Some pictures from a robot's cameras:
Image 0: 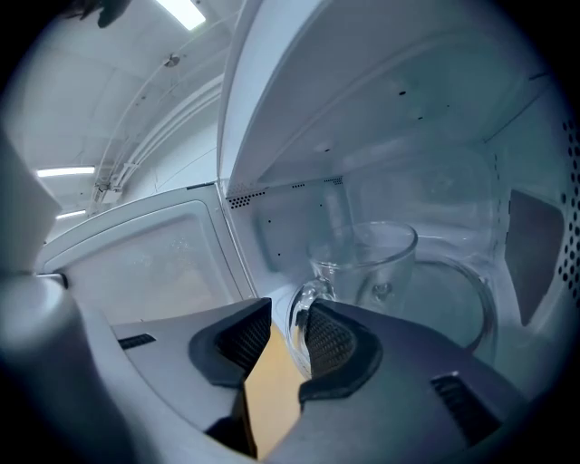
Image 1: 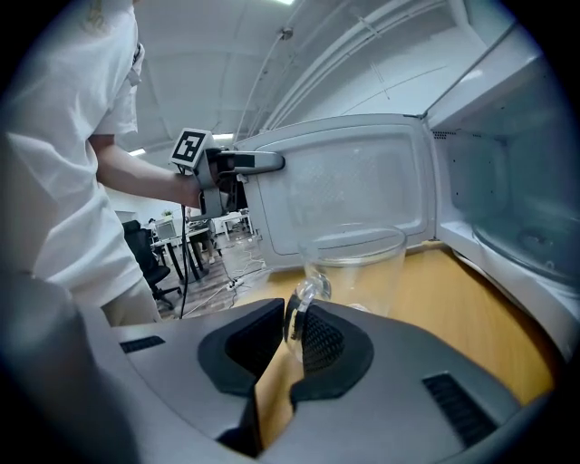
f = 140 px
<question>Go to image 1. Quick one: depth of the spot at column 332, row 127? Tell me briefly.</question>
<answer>Its depth is about 183 millimeters.</answer>
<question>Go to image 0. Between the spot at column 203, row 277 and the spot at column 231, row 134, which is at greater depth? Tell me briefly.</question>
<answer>The spot at column 203, row 277 is deeper.</answer>
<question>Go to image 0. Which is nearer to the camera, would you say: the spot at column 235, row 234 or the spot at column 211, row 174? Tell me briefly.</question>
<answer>I'd say the spot at column 235, row 234.</answer>
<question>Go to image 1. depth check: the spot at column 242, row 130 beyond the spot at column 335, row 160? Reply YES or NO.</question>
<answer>YES</answer>
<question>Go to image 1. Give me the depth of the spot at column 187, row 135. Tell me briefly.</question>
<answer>The camera is 172 millimeters from the spot at column 187, row 135.</answer>
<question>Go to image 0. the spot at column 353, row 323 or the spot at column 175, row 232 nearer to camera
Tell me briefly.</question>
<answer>Looks like the spot at column 353, row 323.</answer>
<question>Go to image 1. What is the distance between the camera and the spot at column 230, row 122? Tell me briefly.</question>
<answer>Approximately 2948 millimeters.</answer>
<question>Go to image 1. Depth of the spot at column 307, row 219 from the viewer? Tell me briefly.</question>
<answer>Depth: 234 millimeters.</answer>
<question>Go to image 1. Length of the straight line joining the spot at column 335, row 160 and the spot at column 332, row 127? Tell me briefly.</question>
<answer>roughly 55 millimeters</answer>
